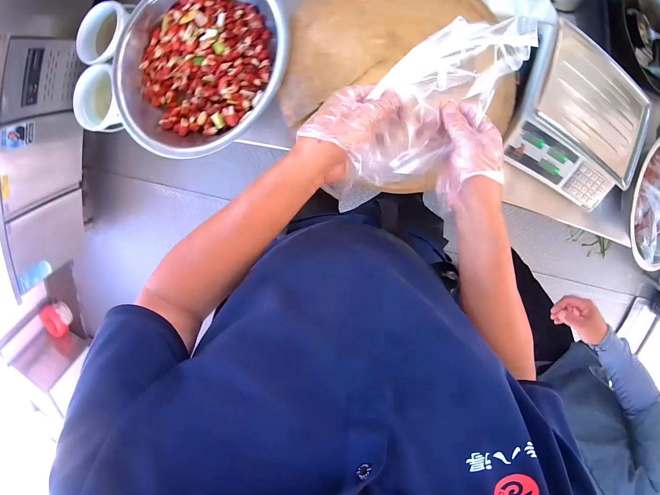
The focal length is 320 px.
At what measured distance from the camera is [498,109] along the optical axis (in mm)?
433

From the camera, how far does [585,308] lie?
1.513 ft

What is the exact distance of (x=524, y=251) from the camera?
1.400 m

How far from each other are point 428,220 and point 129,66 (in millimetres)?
713

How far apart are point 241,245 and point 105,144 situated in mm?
1678

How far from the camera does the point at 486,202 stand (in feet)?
0.986

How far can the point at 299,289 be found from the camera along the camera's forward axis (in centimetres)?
28.8

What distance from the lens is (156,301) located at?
0.309 meters

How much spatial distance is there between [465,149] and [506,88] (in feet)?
0.854

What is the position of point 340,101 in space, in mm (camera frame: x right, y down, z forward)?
(9, -150, 300)

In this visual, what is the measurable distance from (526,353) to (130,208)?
6.238 ft

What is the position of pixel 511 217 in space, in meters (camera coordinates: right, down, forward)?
(0.868, -0.136, 1.330)

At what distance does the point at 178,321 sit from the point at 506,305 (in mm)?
364

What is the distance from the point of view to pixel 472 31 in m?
0.218

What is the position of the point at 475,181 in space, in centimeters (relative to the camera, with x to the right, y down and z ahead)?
(14.8, -6.6, 29.3)

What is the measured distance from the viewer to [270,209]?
32.2 cm

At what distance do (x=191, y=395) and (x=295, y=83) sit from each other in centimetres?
46.5

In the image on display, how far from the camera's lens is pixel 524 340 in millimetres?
318
